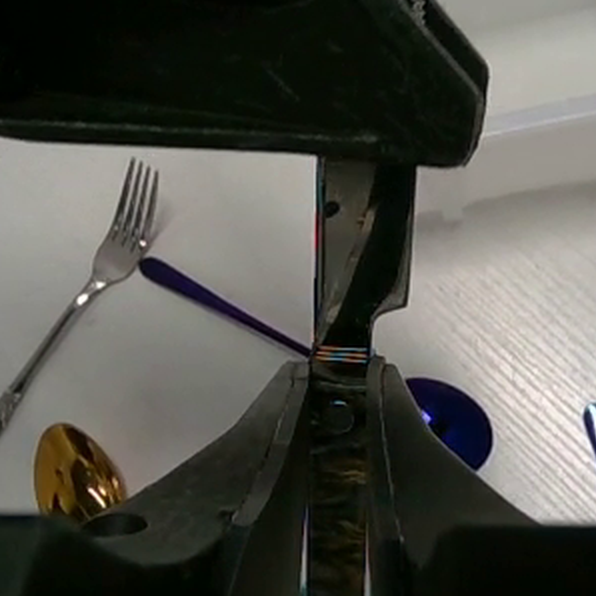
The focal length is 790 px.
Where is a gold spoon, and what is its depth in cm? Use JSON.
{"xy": [79, 479], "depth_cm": 36.1}
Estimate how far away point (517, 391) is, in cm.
36.2
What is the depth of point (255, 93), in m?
0.123
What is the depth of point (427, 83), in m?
0.122
